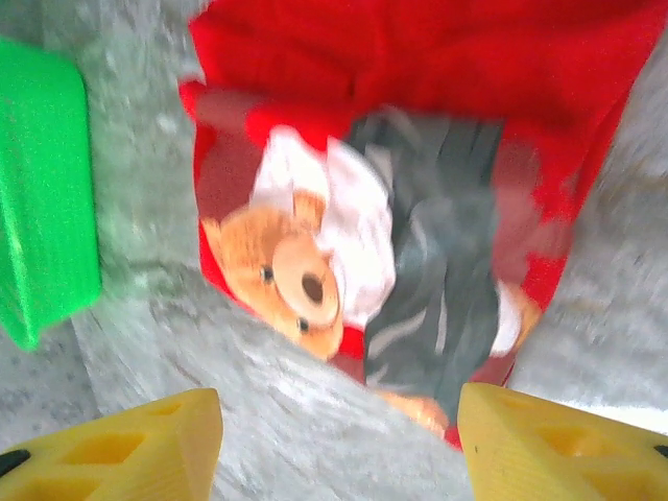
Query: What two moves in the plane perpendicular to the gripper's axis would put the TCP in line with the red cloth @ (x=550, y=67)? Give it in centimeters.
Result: right: 8.2cm; up: 7.0cm
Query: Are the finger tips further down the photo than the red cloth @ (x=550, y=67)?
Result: yes
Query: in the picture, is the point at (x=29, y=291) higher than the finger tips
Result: yes
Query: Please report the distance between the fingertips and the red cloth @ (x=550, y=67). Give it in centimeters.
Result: 14.8cm
